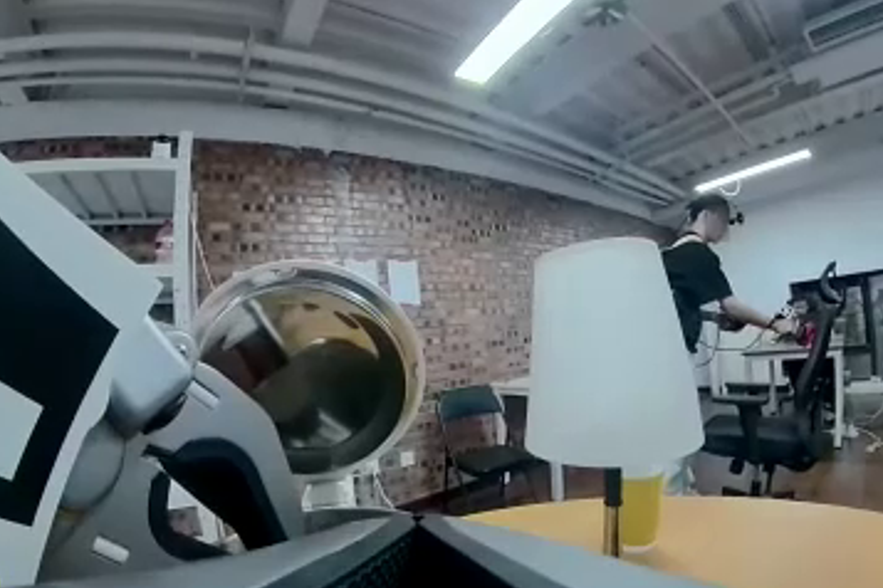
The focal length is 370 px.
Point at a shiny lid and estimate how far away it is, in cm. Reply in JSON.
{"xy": [310, 364], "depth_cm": 18.7}
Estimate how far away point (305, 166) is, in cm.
215.5
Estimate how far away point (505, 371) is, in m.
2.82
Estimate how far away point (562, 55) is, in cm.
205.7
